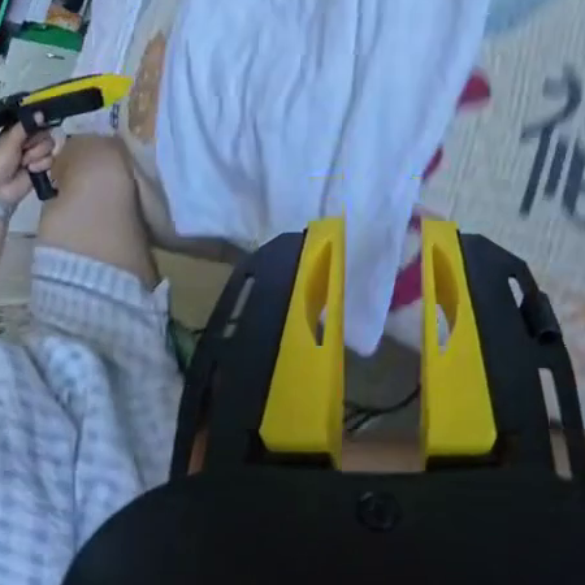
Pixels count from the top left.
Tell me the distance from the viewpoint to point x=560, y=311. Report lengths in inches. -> Roughly 6.4 inches from the viewpoint.
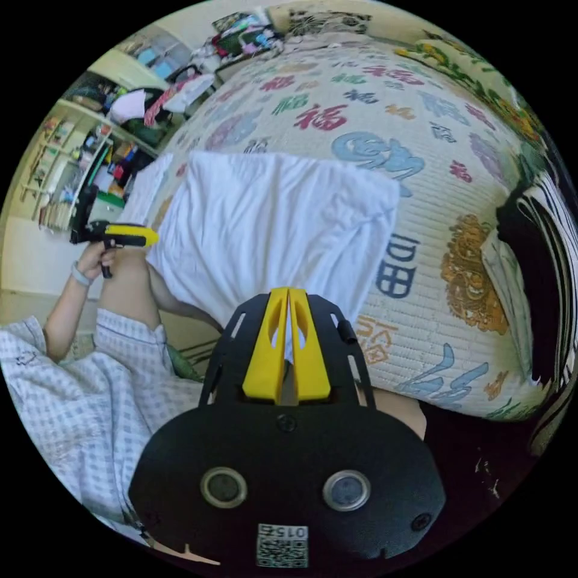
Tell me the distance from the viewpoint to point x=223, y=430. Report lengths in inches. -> Roughly 1.6 inches from the viewpoint.
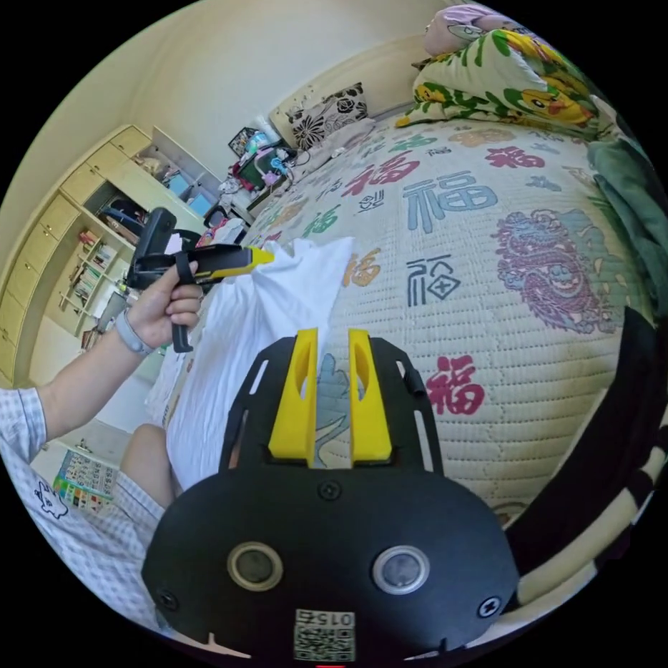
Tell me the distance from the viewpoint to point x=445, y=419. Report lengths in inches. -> Roughly 5.4 inches from the viewpoint.
